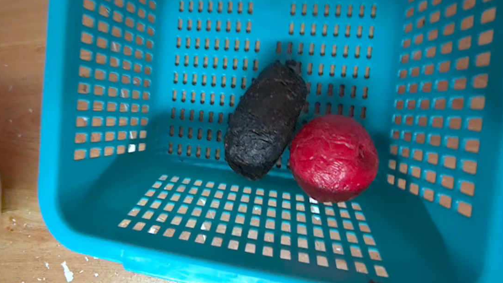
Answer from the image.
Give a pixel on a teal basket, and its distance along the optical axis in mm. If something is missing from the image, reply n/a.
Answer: <214, 277>, 176 mm
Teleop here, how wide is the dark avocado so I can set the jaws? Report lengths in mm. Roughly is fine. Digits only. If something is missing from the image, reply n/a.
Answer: 49
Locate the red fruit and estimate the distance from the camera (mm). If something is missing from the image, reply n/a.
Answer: <334, 159>, 208 mm
